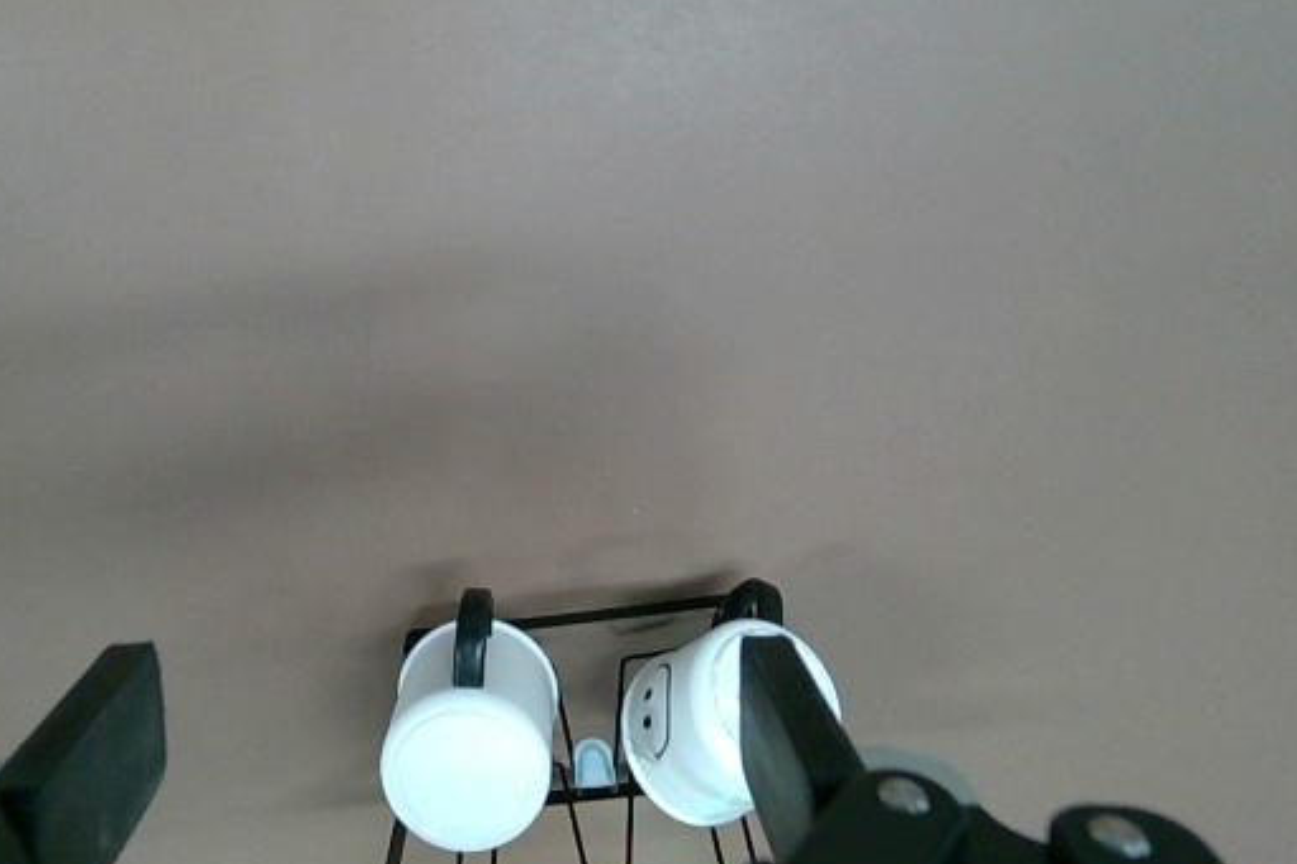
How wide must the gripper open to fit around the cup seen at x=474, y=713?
Somewhere near 0.081 m.
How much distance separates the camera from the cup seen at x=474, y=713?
Its depth is about 0.489 m.
